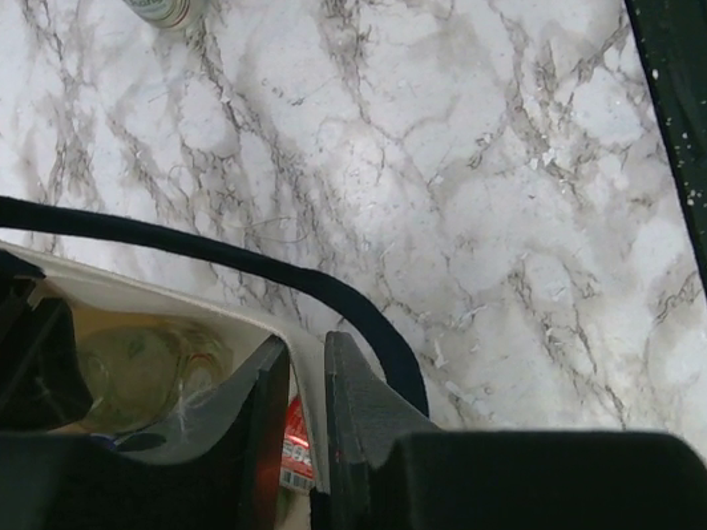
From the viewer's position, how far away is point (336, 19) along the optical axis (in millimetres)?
427

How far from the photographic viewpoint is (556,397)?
354 millimetres

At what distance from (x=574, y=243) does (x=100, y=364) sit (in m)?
0.31

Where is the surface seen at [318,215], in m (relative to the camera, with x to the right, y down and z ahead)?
(-0.028, -0.038, 0.408)

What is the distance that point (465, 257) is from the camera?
0.38 m

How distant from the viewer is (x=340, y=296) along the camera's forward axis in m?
0.39

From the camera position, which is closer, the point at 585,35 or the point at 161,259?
the point at 585,35

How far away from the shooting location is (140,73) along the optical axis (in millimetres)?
462

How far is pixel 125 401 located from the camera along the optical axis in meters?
0.29

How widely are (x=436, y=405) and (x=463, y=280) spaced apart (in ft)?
0.30

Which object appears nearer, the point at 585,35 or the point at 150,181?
the point at 585,35

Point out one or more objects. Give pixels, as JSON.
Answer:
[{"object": "clear bottle", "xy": [144, 368]}, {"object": "navy handle", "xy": [210, 258]}]

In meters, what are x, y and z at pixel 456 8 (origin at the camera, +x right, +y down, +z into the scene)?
(0.079, -0.197, 0.407)

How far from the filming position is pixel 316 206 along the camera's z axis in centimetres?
40.9

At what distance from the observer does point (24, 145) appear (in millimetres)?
480

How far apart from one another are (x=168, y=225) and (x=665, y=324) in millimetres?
380

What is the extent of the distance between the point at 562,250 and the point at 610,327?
60 millimetres

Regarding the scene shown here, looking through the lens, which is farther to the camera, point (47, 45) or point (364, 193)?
point (47, 45)
